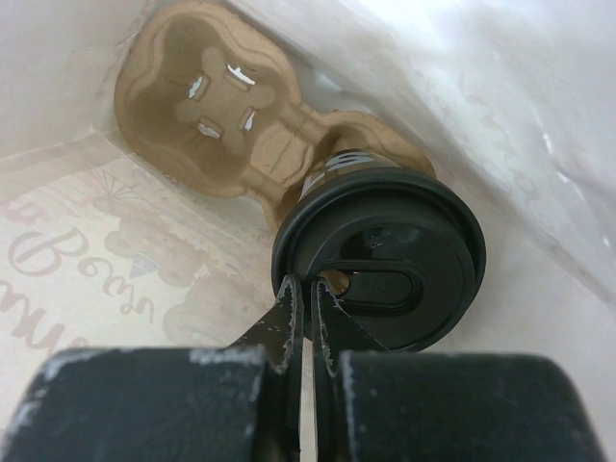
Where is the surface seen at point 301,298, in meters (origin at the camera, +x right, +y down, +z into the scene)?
(-0.003, 0.021, 0.123)

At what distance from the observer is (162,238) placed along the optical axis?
0.20 meters

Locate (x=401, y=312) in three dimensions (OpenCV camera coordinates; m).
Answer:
(0.037, 0.032, 0.155)

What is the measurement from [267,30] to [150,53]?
3.34 inches

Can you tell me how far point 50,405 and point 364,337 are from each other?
66 mm

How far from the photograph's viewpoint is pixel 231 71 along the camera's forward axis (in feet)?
0.87

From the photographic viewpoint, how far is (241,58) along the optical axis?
262 mm

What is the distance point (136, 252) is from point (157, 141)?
0.12 m

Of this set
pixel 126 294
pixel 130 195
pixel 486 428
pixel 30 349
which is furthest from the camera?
pixel 130 195

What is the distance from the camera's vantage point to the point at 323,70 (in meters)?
0.26

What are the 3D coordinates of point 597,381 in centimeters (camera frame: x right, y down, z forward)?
(9.4, 4.8, 12.2)

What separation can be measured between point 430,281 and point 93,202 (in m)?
0.16

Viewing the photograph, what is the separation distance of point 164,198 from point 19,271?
0.337 feet

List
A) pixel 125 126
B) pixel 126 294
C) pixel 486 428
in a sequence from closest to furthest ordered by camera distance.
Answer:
pixel 486 428 → pixel 126 294 → pixel 125 126

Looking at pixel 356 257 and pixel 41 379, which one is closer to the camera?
pixel 41 379

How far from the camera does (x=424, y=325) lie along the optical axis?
0.16 meters

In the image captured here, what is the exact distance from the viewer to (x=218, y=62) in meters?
0.26

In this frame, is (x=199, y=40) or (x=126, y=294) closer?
(x=126, y=294)

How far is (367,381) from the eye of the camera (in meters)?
0.03

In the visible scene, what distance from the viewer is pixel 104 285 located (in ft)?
0.50

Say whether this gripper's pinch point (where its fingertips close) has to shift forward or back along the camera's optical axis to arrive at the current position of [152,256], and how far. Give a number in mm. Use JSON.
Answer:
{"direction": "forward", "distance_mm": 31}

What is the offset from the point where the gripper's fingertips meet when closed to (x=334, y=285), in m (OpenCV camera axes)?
(0.011, 0.001, 0.004)

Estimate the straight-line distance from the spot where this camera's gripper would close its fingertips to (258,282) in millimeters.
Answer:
76

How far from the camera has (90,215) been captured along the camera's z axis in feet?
0.58

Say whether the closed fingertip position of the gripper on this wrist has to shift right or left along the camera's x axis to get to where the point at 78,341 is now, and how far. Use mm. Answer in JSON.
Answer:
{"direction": "left", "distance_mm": 81}

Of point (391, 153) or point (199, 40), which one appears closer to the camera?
point (391, 153)

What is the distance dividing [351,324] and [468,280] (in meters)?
0.07
